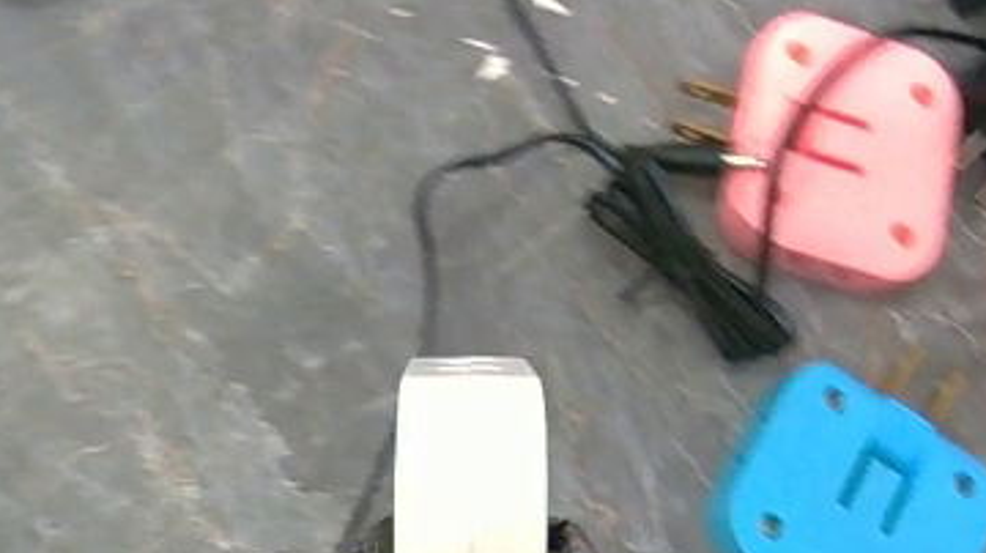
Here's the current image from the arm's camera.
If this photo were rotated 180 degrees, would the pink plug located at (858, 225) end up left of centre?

yes

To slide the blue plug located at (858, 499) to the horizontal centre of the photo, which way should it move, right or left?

left

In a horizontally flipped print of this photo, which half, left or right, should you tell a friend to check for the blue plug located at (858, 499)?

left

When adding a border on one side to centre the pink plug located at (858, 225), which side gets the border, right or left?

right

